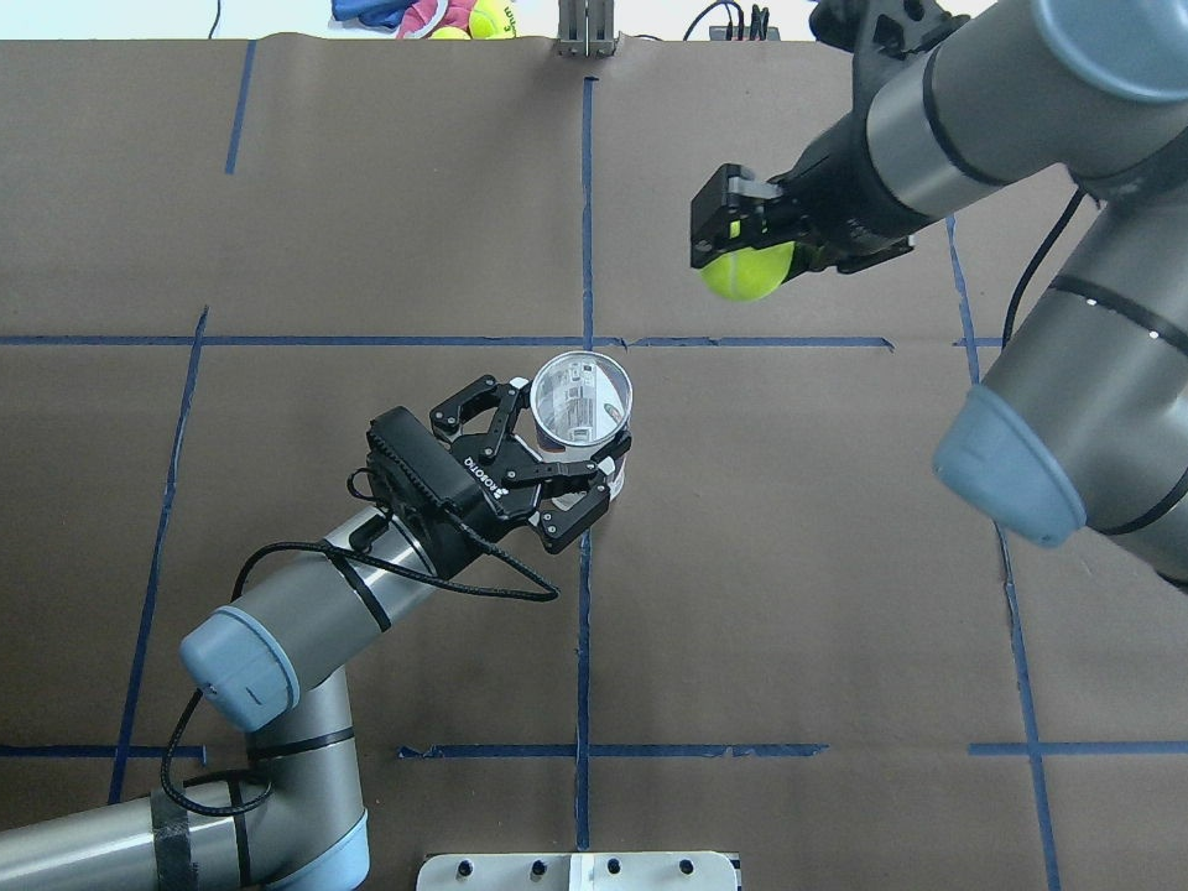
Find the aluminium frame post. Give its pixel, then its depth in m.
(584, 26), 0.991 m
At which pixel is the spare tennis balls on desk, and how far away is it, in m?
(489, 19), 1.110 m
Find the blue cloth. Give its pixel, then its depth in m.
(375, 15), 1.179 m
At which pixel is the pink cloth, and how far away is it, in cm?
(458, 12), 115.4 cm
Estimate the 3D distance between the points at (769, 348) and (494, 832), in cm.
52.9
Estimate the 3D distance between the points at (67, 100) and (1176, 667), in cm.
130.6
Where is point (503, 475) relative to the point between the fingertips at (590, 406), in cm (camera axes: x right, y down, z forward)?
-6.2, 5.2, -5.0
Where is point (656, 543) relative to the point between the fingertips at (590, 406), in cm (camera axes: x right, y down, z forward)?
6.0, 12.4, 15.1
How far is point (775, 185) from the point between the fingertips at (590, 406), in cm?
23.1
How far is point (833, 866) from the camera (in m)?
0.726
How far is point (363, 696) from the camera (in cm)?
76.7
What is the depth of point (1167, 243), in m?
0.376
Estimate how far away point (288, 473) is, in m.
0.846
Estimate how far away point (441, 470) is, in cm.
52.4
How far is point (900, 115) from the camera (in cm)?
41.7
